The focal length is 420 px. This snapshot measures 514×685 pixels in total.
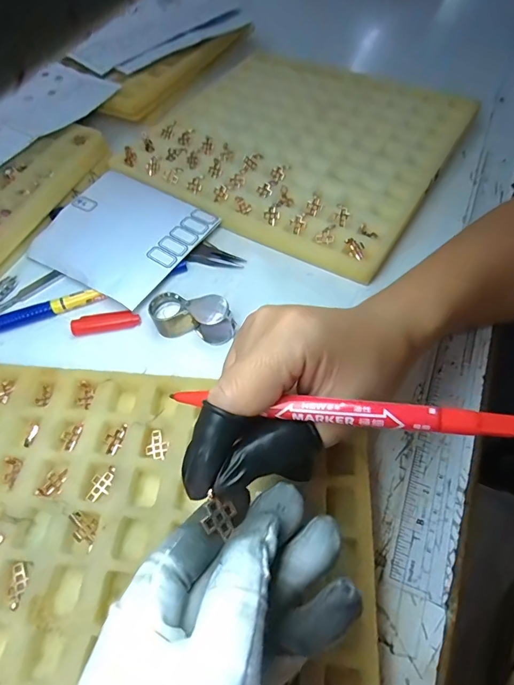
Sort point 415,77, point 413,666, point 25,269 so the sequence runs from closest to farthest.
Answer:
point 413,666 → point 25,269 → point 415,77

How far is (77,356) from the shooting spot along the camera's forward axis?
29.7 centimetres

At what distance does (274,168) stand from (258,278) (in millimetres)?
116

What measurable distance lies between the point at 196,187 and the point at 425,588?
1.068 ft

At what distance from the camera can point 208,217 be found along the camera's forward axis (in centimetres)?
34.0

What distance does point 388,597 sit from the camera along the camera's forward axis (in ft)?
0.663

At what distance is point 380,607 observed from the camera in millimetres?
200

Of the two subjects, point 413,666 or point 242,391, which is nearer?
point 242,391

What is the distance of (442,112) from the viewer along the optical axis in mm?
403

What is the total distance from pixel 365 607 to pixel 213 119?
0.422 metres

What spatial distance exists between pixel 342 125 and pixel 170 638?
1.371 feet

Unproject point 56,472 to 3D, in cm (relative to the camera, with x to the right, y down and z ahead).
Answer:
(-11.4, 7.4, 23.7)

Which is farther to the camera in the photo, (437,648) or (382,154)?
(382,154)

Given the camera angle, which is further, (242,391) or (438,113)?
(438,113)

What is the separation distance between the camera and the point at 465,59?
740mm

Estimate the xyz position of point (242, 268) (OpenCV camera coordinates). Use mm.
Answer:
(-11, -58, 324)

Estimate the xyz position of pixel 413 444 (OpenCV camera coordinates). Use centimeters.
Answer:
(9.1, 6.0, 24.3)

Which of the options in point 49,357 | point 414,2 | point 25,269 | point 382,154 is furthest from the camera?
point 414,2

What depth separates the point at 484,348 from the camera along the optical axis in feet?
0.908

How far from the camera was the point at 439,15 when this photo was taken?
26.76 inches

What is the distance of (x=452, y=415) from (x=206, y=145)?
341 millimetres

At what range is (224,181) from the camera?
1.189 feet

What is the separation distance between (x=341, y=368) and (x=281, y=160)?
0.886ft
